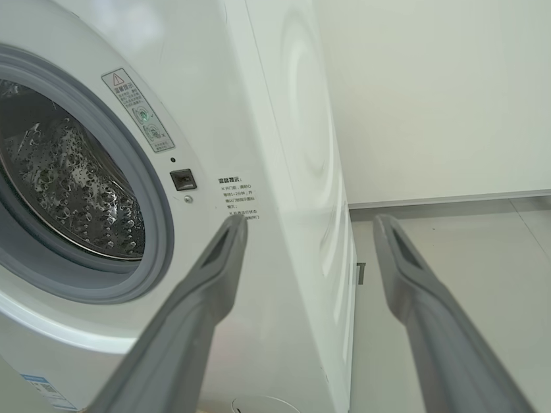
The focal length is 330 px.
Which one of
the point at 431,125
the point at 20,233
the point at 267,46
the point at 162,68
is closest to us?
the point at 162,68

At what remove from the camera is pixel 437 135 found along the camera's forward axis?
82.0 centimetres

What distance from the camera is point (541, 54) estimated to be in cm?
68.4

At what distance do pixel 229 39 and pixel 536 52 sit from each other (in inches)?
31.17

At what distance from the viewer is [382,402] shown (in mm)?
537

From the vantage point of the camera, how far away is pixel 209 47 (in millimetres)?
250

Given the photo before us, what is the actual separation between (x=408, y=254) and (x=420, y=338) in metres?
0.029

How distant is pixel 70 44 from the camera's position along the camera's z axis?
289mm

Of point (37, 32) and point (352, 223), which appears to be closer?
point (37, 32)

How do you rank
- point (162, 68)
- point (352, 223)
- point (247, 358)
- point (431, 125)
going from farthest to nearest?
point (352, 223), point (431, 125), point (247, 358), point (162, 68)

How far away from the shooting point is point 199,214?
13.55 inches

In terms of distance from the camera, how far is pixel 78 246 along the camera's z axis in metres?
0.538

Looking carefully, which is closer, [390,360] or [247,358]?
[247,358]

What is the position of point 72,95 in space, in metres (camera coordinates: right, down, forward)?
(-0.192, -0.105, 0.314)

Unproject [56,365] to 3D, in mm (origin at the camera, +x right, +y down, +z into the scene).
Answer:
(-373, 270, 547)

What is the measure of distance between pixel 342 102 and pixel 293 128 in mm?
517

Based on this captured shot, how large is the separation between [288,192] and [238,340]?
0.690ft

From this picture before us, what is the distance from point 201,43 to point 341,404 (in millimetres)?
504

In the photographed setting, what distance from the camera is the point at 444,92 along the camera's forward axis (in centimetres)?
76.9

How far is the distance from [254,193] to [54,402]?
2.231 ft

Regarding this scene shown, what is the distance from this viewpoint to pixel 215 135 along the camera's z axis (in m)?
0.277

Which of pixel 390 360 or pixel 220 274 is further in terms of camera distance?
pixel 390 360

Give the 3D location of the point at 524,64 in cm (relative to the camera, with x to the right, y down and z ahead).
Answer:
(56.8, -32.8, 70.1)
